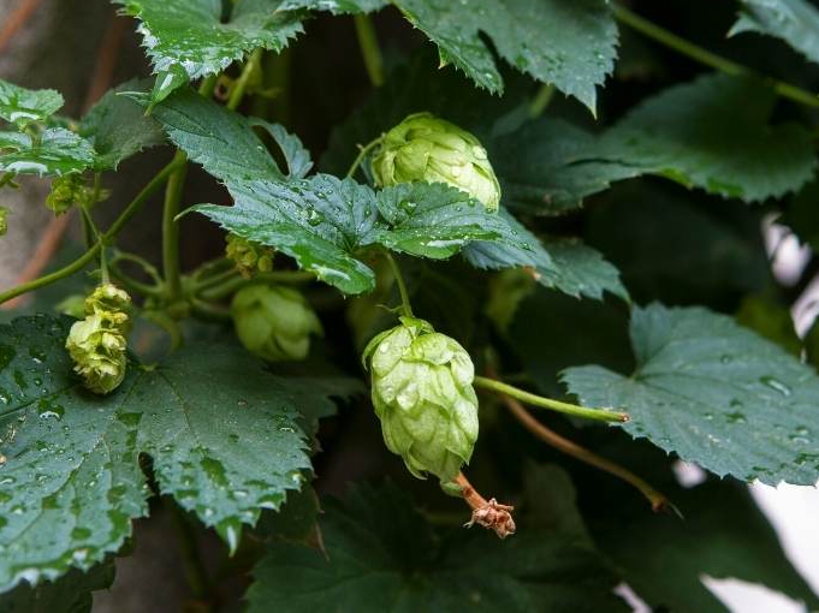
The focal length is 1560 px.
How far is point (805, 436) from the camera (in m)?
0.392
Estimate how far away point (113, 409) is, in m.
0.358
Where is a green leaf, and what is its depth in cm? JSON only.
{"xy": [728, 400], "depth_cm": 40.5}
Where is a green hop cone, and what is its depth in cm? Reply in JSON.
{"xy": [423, 397], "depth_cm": 34.0}
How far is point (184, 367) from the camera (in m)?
0.373
